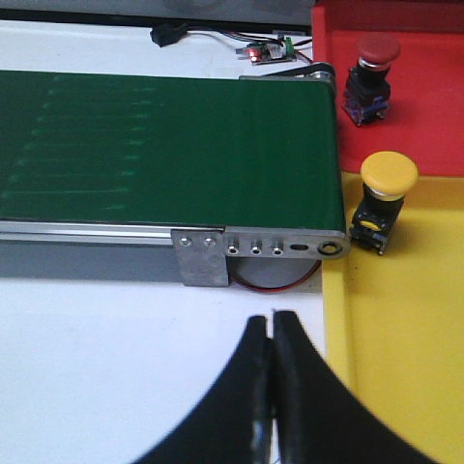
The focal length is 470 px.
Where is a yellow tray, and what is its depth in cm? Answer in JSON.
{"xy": [454, 328], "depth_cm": 33.4}
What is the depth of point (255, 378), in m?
0.08
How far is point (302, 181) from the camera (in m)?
0.32
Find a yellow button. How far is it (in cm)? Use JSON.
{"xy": [390, 173], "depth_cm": 31.7}
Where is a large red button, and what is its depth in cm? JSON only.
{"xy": [377, 47], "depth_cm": 39.8}
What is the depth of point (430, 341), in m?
0.33
